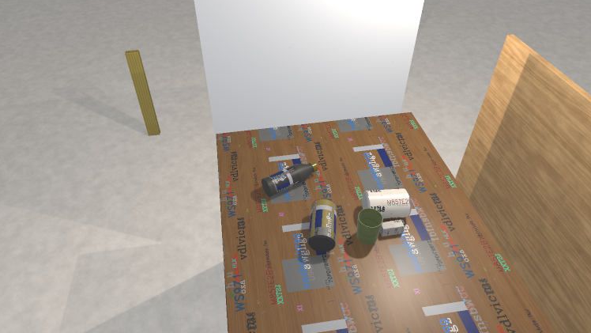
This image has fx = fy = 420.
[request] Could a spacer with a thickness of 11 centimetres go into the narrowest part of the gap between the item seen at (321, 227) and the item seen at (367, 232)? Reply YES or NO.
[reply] NO
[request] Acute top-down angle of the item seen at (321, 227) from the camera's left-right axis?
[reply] around 84 degrees
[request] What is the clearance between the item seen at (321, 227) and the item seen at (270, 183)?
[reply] around 10 centimetres
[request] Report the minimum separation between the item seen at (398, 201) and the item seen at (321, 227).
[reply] around 7 centimetres
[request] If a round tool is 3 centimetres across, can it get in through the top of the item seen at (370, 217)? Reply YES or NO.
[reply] YES
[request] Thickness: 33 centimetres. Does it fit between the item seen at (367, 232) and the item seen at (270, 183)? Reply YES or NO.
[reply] NO
